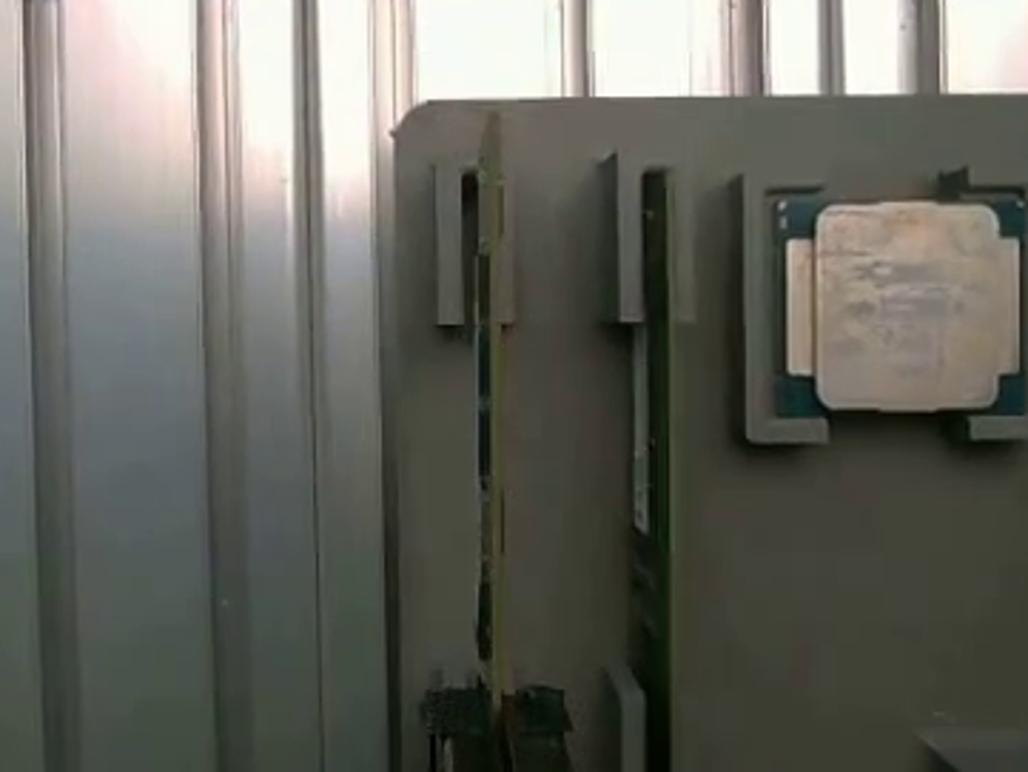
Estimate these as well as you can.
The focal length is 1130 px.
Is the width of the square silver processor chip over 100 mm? no
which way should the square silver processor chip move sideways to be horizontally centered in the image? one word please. left
